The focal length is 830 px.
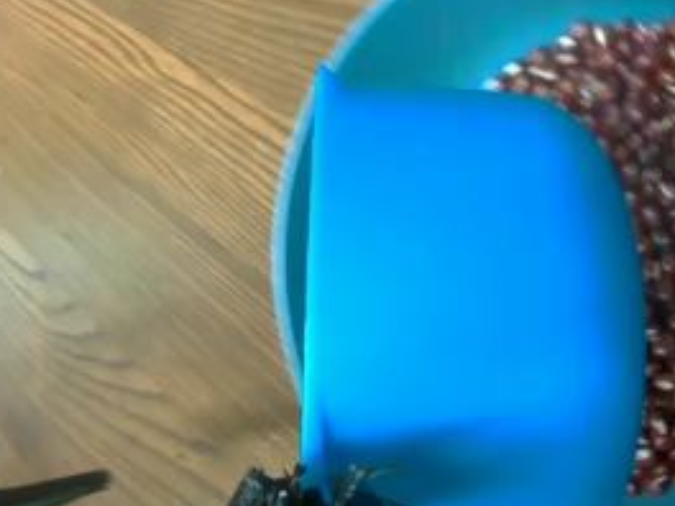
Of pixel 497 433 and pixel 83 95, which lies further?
pixel 83 95

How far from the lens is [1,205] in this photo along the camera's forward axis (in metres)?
0.54

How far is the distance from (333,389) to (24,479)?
484mm

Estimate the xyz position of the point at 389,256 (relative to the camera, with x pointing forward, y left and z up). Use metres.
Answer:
(0.107, -0.007, 0.000)

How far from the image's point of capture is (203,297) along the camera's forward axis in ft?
1.37

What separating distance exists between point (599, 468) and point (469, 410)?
0.065ft

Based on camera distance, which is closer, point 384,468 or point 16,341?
point 384,468

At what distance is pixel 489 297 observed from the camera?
10.7 centimetres

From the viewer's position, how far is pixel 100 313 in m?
0.47

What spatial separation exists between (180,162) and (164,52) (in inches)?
2.36

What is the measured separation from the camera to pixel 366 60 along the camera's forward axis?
0.756 feet

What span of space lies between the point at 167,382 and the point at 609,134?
28.3cm

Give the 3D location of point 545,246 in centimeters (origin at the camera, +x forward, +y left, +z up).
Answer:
(11.0, -2.8, 0.1)

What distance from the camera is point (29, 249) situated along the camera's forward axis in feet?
1.70

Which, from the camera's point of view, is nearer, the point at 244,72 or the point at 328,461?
the point at 328,461

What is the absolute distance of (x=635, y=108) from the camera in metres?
0.23

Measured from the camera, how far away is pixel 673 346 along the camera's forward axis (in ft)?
0.73

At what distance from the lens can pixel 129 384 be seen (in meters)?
0.46

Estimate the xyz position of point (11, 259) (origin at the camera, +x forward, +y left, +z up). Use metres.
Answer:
(0.531, 0.209, -0.004)

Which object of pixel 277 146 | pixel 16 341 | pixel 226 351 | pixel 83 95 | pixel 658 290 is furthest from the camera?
pixel 16 341

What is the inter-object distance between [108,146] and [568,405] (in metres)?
0.40

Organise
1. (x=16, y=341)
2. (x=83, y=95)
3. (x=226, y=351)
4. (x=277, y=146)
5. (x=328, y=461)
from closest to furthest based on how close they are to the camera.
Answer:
1. (x=328, y=461)
2. (x=277, y=146)
3. (x=226, y=351)
4. (x=83, y=95)
5. (x=16, y=341)

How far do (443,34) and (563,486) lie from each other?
154mm
